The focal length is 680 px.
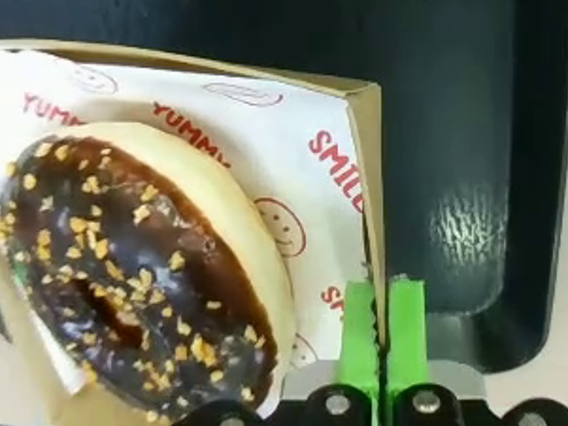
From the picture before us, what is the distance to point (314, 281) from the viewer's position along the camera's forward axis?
167mm

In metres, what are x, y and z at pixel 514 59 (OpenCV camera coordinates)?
(0.090, -0.060, 0.252)

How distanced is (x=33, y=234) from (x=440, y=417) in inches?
4.32

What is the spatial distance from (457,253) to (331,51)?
11.3cm

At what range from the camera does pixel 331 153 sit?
0.145 metres

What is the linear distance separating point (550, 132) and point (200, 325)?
0.164 m

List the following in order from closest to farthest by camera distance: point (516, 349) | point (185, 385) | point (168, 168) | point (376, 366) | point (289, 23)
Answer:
1. point (376, 366)
2. point (168, 168)
3. point (185, 385)
4. point (289, 23)
5. point (516, 349)

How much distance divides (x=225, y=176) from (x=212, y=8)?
0.131 meters

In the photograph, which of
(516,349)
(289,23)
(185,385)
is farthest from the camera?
(516,349)

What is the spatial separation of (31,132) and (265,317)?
7.5 centimetres

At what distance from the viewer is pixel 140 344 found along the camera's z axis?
0.547 feet

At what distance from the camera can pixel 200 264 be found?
14.6 cm

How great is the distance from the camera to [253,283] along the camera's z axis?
14.9cm

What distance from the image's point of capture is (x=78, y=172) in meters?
0.149

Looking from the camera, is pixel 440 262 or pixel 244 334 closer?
pixel 244 334

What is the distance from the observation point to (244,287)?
14.8 centimetres

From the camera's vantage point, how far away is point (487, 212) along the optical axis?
29.3 centimetres

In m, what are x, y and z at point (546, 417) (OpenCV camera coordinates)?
(0.039, 0.032, 0.097)

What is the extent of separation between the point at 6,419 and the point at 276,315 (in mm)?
386

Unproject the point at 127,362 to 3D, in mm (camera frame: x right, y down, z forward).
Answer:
(-41, 39, 172)

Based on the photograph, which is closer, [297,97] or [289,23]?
[297,97]

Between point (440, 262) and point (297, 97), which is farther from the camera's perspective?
point (440, 262)

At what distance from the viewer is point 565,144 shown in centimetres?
24.2
